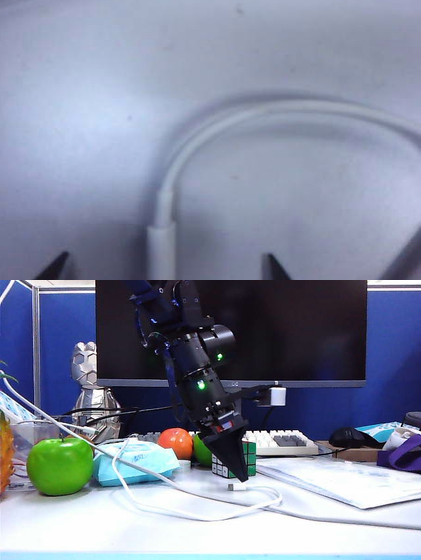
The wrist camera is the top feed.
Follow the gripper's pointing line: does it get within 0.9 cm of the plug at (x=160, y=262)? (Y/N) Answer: N.
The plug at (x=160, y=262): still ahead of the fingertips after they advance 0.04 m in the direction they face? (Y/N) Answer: N.
